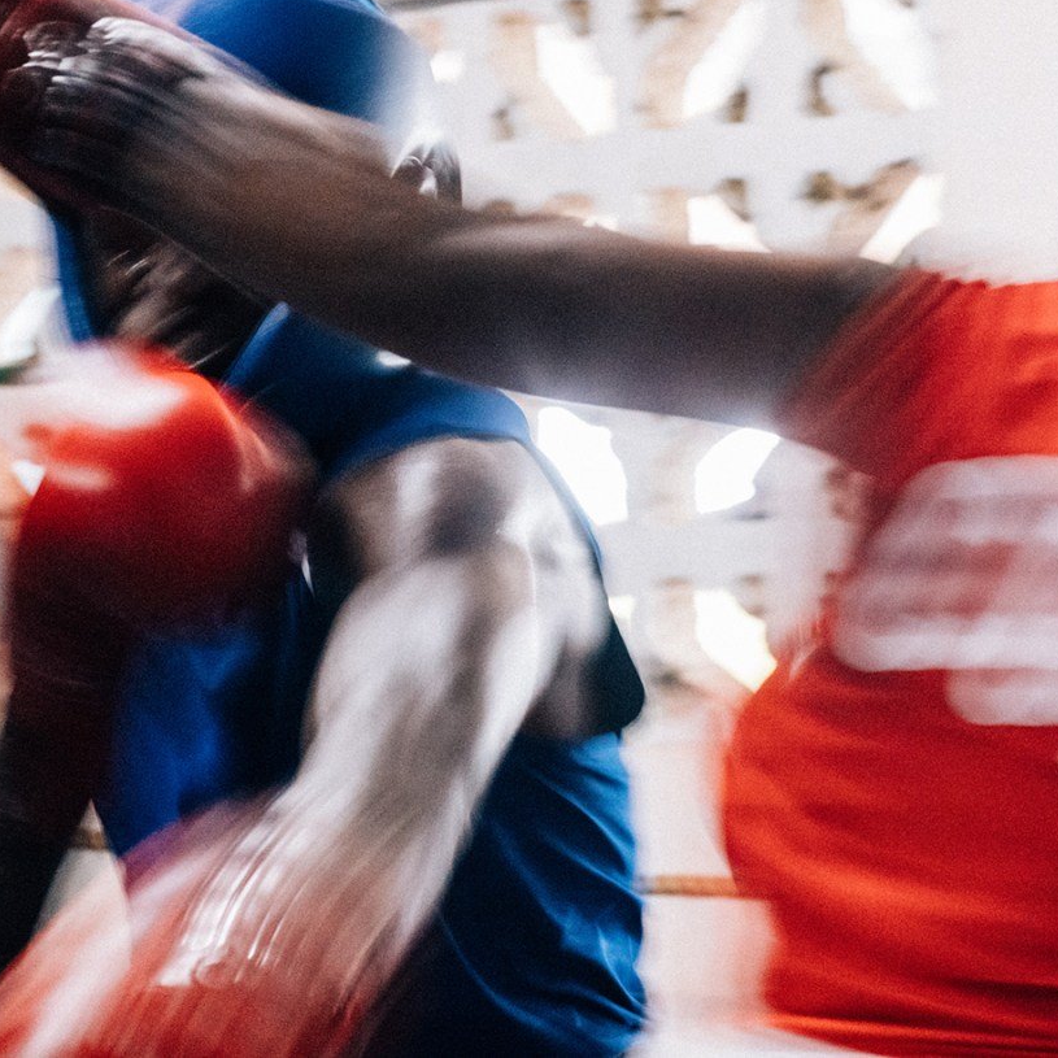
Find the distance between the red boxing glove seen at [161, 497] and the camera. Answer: Estimated at 42.9 inches.
